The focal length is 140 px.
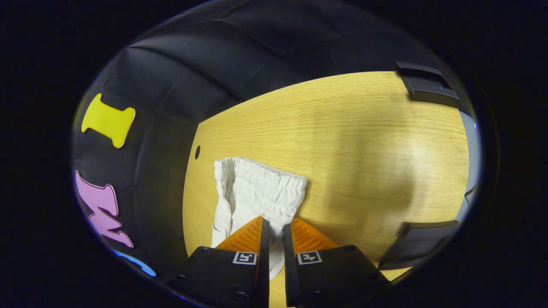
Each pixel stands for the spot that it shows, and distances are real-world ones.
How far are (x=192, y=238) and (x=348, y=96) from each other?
64.9 centimetres

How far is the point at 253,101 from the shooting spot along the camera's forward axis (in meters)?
0.259

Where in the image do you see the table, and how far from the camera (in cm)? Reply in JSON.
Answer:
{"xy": [364, 150], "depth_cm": 10.5}

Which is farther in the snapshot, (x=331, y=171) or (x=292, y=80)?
(x=292, y=80)

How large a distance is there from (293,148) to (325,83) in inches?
4.31

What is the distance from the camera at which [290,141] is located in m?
0.166

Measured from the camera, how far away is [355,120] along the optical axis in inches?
4.57

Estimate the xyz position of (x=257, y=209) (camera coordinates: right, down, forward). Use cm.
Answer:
(-2.1, 7.0, 15.2)

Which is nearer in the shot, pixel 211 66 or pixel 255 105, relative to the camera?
pixel 255 105

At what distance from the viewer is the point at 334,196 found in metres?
0.114

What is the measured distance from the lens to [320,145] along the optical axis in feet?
0.453

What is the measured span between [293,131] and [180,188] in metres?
0.609

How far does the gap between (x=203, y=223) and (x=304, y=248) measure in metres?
0.342

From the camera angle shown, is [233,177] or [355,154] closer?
[355,154]

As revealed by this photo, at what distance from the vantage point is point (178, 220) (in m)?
0.485

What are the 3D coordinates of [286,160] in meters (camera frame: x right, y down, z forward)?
(0.014, 0.004, 0.163)

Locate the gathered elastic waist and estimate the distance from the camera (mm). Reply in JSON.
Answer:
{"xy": [261, 188], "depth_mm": 156}

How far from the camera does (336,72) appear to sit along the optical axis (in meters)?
0.409

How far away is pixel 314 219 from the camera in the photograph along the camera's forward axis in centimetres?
12.1
